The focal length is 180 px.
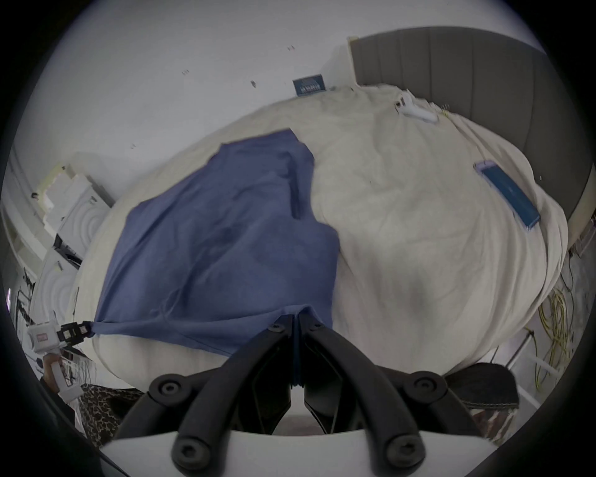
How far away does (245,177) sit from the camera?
31.1 centimetres

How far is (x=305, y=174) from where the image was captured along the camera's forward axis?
0.27 meters

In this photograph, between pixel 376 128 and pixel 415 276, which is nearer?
pixel 415 276

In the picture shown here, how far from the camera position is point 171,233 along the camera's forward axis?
29.3cm

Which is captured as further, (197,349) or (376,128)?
(376,128)

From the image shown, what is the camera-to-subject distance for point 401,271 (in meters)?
0.15

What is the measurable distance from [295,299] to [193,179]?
41.0 centimetres

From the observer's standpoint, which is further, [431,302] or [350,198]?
[350,198]

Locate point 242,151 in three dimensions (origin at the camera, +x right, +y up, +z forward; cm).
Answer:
(-12.7, 20.0, 36.0)

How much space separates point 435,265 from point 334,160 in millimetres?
225

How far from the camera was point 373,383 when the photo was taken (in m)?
0.04

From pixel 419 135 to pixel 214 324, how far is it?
18.21 inches

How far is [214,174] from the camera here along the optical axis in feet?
1.18

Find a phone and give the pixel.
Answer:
(507, 193)

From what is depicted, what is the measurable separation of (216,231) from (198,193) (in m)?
0.15

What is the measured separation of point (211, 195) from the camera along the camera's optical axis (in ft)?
1.05

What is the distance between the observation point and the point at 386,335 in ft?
0.43

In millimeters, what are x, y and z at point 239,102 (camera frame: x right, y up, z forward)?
(-351, 814, 808)
